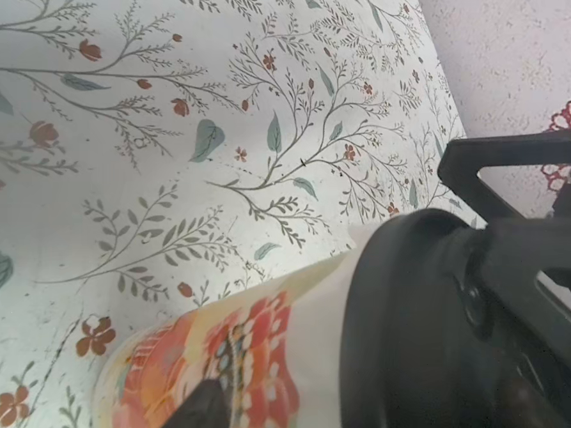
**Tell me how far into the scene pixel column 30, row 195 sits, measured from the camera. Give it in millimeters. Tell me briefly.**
About 218 mm from the camera.

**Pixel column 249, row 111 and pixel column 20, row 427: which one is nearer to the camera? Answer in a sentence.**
The nearer one is pixel column 20, row 427.

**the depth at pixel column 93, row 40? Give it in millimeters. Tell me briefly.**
246 mm from the camera.

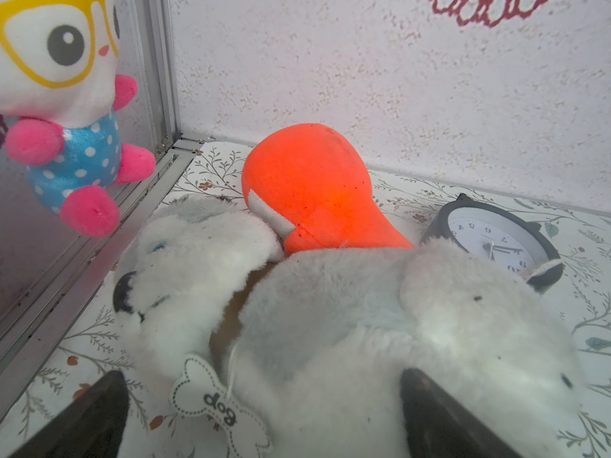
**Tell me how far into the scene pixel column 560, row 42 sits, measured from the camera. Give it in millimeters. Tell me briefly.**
About 348 mm from the camera.

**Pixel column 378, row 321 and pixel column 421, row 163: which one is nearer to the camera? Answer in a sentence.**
The nearer one is pixel column 378, row 321.

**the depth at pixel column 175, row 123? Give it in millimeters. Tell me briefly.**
432 mm from the camera.

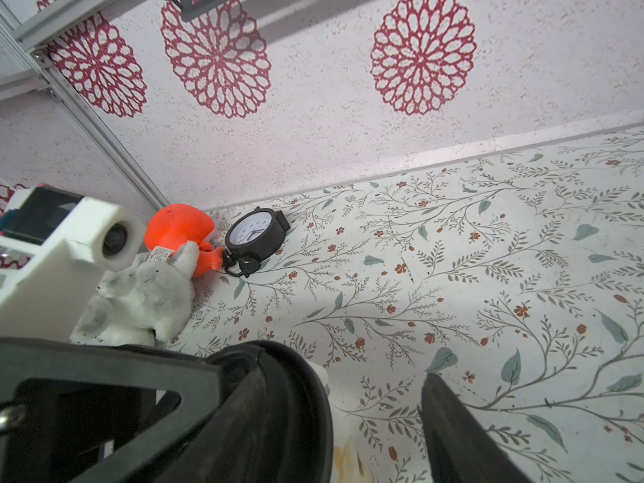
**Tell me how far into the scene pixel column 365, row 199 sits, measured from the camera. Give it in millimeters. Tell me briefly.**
About 512 mm from the camera.

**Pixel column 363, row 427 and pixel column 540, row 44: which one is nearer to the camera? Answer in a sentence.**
The nearer one is pixel column 363, row 427.

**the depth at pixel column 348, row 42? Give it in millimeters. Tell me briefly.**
456 mm from the camera.

